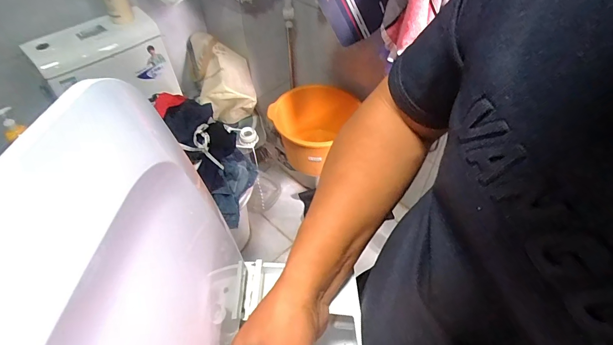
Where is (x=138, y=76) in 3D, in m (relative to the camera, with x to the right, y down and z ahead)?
(-0.492, -0.282, 1.012)

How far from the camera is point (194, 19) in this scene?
1.055m

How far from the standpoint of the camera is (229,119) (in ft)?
4.327

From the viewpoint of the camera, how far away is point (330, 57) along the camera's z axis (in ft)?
4.028

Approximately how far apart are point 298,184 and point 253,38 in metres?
0.659

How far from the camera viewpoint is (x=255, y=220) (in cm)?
143.0

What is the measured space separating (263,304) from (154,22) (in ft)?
3.346

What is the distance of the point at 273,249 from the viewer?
1.374 m

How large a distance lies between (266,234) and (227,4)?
84.5 cm

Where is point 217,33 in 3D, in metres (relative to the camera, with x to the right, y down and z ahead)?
(-0.293, -0.456, 1.132)

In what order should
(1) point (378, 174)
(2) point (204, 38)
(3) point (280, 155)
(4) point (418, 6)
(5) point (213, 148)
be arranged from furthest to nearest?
1. (3) point (280, 155)
2. (2) point (204, 38)
3. (5) point (213, 148)
4. (4) point (418, 6)
5. (1) point (378, 174)

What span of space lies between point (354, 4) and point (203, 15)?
1.595 ft

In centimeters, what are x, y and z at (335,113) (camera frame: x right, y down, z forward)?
(11.5, -23.3, 137.0)

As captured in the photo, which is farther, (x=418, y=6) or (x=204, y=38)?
(x=204, y=38)

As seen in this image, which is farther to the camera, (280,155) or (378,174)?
(280,155)

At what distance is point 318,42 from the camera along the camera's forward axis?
1.199 m

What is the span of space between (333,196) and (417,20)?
547 millimetres

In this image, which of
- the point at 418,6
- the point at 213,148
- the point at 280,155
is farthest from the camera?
the point at 280,155

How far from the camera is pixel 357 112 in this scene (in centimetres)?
36.9

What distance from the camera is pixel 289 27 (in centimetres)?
116.3

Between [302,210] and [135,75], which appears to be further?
[302,210]

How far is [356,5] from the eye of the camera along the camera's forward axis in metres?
0.813

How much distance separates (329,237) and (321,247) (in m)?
0.012
